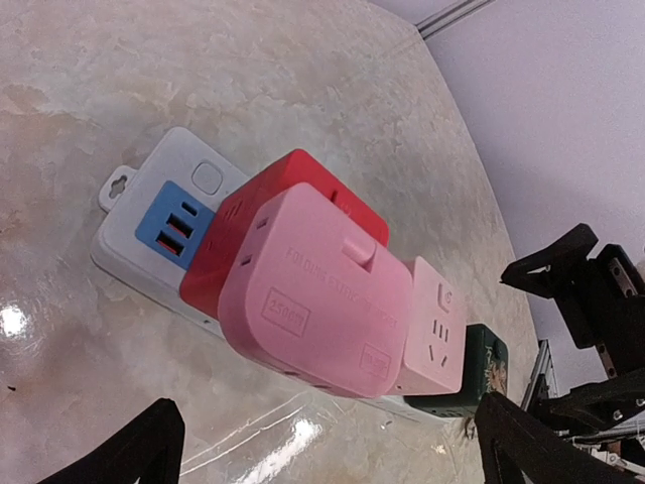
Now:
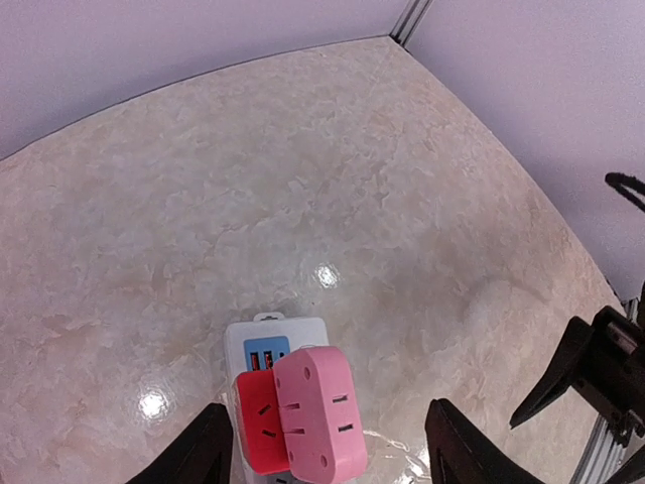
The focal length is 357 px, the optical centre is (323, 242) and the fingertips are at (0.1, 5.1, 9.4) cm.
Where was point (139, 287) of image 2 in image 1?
[154, 102]
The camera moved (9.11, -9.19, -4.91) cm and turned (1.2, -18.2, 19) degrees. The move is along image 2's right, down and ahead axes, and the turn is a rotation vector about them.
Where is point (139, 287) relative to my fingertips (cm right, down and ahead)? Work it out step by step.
Match in image 1: (154, 102)
Lens distortion: too large to triangulate
Depth by eye: about 26.8 cm
Right of the camera: about -15.3 cm
Down from the camera: about 3.8 cm
From the fingertips = (right, down, depth) - fingertips = (-15.3, 3.8, 26.8) - (0.1, 5.1, 9.4) = (-15.4, -1.3, 17.4) cm
Between the fingers? no
